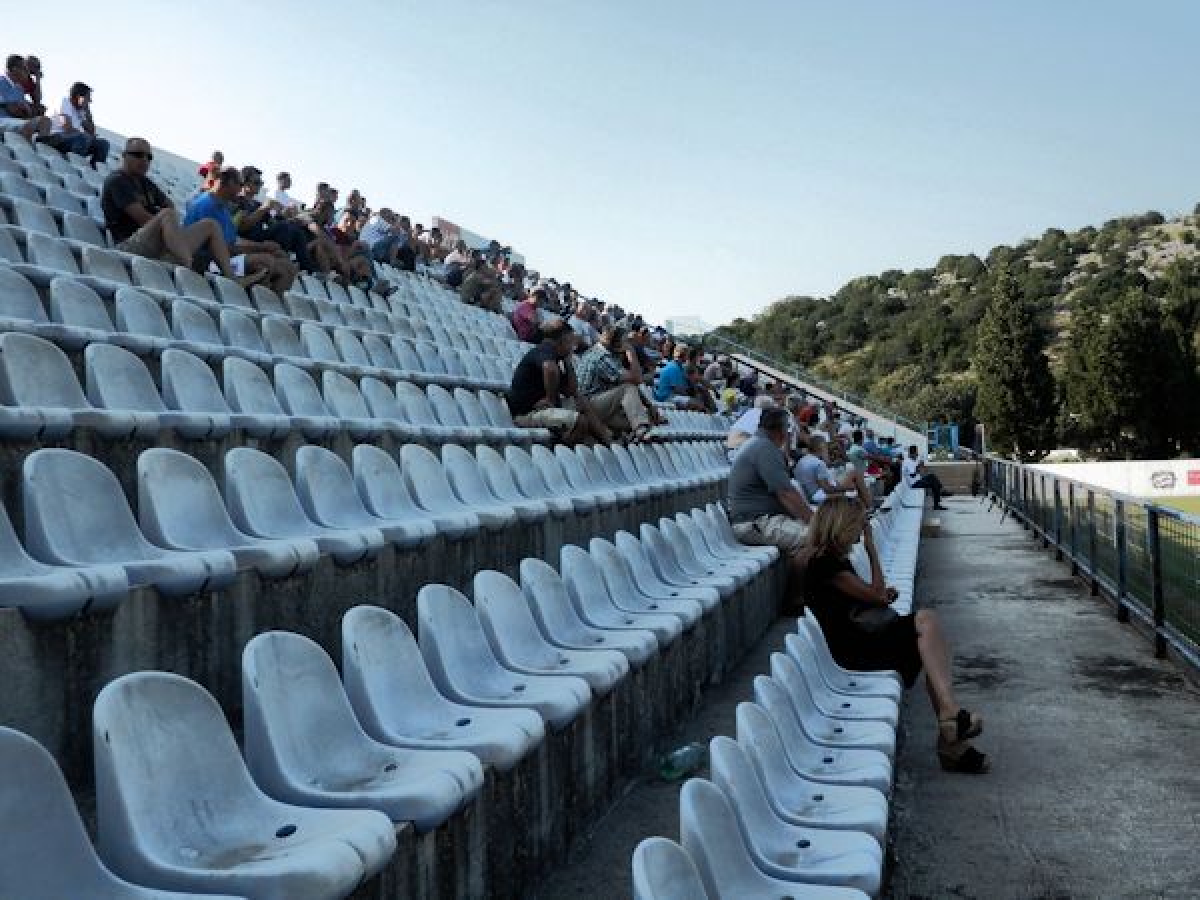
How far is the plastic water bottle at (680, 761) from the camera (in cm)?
285.1
